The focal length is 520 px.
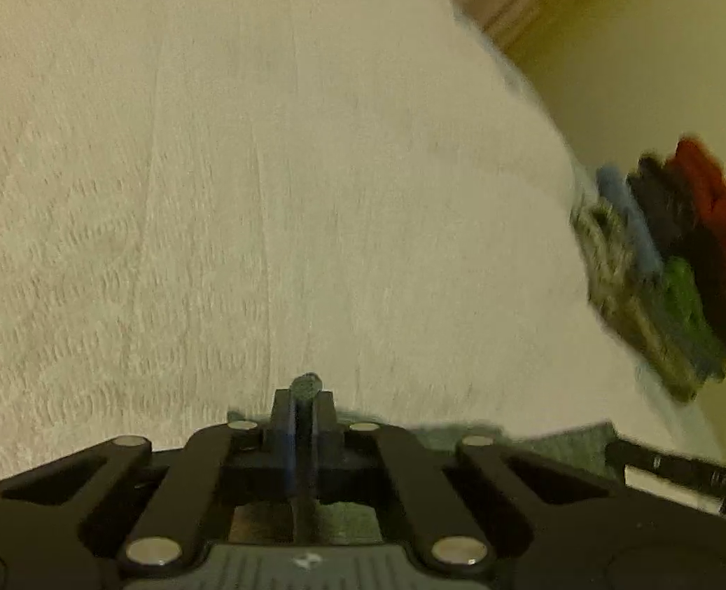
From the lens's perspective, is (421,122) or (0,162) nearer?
(0,162)

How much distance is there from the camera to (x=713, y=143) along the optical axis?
1349mm

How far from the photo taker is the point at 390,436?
100 mm

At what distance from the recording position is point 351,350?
297 mm

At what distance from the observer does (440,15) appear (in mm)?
897

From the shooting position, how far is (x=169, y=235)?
0.256 meters

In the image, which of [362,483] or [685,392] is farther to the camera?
[685,392]

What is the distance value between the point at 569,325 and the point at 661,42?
152.4cm

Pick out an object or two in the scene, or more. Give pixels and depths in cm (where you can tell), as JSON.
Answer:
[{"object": "cream textured bedspread", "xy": [106, 179], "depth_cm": 24.7}, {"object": "cloth", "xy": [306, 386]}]

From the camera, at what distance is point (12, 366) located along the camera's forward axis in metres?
0.167

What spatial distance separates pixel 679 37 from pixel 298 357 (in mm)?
1840

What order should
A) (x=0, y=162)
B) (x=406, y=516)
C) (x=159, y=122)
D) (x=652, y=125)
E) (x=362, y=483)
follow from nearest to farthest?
1. (x=406, y=516)
2. (x=362, y=483)
3. (x=0, y=162)
4. (x=159, y=122)
5. (x=652, y=125)

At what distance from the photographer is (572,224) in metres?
0.724

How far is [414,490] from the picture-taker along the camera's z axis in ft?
0.253

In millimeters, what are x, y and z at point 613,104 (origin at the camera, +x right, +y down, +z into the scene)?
(896, -659, 1590)

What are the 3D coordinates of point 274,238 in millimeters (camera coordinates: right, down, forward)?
(-53, -34, 307)

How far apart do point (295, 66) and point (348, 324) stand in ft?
0.930

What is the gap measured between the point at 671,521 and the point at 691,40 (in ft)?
6.282
